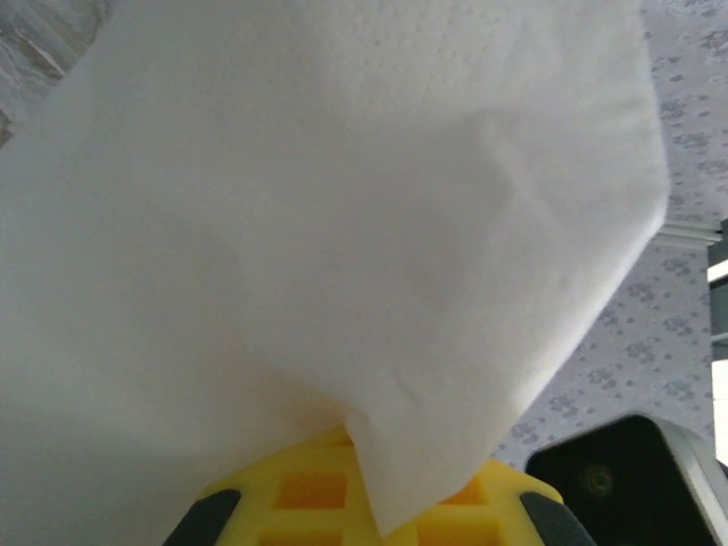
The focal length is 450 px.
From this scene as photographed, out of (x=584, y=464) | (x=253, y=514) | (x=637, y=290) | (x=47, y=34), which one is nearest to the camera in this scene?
(x=253, y=514)

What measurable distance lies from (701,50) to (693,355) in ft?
1.620

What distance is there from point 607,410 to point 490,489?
0.775 meters

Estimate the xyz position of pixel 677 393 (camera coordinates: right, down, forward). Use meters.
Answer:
(0.504, 0.195, 0.723)

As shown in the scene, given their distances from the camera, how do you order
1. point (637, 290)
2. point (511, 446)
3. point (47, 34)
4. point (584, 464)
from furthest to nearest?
1. point (637, 290)
2. point (511, 446)
3. point (47, 34)
4. point (584, 464)

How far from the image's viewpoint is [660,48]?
49.9 centimetres

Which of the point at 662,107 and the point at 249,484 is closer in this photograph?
the point at 249,484

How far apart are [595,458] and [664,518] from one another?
0.068 ft

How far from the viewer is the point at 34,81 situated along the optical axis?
0.434 meters

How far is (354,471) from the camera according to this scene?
6.8 centimetres

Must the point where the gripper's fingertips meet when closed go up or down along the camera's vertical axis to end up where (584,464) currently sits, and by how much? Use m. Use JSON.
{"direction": "down", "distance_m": 0.018}

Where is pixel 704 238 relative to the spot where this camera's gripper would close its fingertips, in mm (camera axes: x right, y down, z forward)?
(611, -100, 713)

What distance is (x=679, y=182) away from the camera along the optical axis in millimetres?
707

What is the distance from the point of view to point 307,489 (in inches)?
2.76

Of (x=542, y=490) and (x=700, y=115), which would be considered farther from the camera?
(x=700, y=115)

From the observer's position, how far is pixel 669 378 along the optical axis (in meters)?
0.733

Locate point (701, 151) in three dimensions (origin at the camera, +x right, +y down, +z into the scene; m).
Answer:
(0.479, -0.176, 0.637)

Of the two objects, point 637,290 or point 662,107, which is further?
point 637,290

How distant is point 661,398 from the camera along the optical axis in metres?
0.722

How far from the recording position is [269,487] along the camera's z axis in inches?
2.50

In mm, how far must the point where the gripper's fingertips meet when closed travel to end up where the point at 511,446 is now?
677

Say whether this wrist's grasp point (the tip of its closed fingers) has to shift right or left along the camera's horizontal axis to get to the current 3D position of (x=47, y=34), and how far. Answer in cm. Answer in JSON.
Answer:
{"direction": "left", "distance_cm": 32.2}

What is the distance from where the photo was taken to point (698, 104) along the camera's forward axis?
1.840 ft

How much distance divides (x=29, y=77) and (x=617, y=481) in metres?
0.558

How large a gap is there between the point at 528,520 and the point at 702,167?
0.804 meters

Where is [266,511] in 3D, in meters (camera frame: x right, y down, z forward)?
(-0.013, 0.031, 0.058)

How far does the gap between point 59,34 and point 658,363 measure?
94.4cm
